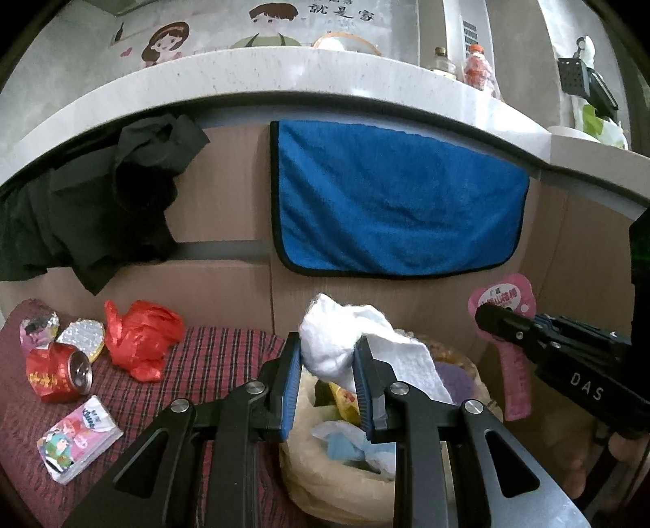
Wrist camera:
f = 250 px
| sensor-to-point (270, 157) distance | 22.9 centimetres. |
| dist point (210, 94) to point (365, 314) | 23.4 centimetres. |
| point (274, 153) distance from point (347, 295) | 18.9 centimetres. |
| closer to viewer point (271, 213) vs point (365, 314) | Point (365, 314). |
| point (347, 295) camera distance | 31.5 centimetres. |
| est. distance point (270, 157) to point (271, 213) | 5.9 centimetres. |
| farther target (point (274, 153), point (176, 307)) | Point (176, 307). |
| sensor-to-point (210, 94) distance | 17.1 centimetres. |
